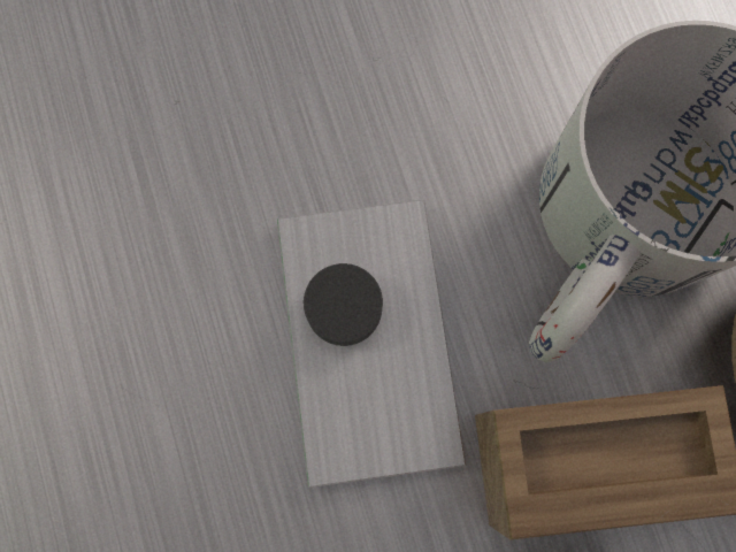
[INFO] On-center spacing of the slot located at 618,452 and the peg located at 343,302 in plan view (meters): 0.092
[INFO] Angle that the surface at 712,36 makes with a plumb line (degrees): 1
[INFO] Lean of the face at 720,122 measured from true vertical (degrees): 1
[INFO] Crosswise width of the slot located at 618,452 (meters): 0.018
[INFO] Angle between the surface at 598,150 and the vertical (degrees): 90
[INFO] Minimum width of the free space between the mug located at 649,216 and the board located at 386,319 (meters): 0.029
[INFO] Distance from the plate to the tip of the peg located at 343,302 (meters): 0.011
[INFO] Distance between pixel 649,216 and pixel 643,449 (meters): 0.086
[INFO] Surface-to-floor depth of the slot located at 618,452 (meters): 0.008
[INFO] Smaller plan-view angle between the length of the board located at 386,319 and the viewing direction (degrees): 8
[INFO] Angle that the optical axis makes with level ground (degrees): 78
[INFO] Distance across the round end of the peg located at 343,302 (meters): 0.026
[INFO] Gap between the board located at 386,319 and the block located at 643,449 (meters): 0.006
